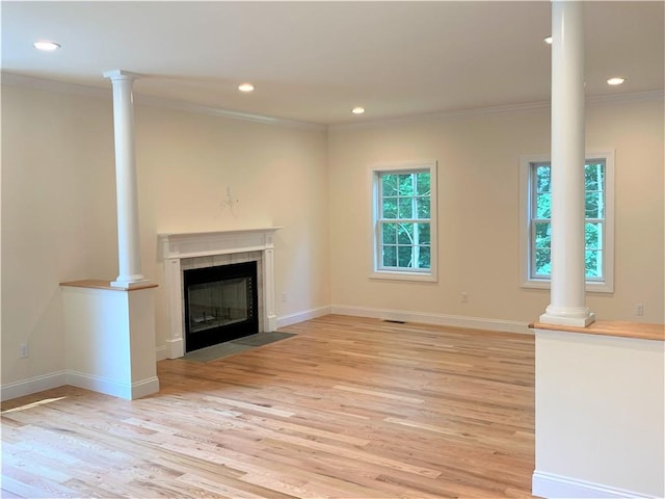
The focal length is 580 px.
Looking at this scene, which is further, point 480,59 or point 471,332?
point 471,332

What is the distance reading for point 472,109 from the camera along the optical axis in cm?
663

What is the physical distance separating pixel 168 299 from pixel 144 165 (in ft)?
4.36

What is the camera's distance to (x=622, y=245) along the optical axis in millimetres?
5941

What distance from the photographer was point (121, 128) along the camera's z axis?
4555 millimetres

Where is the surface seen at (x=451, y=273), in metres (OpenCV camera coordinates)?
(1.44, 0.30, 7.02)

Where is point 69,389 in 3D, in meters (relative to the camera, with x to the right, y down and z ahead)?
(-2.19, 1.16, 4.80)

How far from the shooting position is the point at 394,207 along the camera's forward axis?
24.8 ft

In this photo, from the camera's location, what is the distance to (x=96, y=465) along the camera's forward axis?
10.9 feet

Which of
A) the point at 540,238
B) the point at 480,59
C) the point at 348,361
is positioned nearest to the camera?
the point at 480,59

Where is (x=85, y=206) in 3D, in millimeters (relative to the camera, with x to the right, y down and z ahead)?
(-2136, -373, 5004)

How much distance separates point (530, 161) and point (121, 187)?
4274mm

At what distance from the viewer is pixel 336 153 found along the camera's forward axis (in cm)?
784

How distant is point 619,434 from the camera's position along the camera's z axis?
2.64 metres

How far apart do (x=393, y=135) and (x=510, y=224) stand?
185 cm

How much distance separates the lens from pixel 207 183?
20.2ft

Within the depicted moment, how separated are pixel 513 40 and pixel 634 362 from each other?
2228mm

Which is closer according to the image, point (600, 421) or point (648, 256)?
point (600, 421)

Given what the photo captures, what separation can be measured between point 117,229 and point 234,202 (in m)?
1.78

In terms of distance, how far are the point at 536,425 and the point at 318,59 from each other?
284cm

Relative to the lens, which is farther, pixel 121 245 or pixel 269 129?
pixel 269 129

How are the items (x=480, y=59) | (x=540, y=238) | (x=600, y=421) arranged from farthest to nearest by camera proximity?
(x=540, y=238)
(x=480, y=59)
(x=600, y=421)

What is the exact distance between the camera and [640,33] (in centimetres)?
370
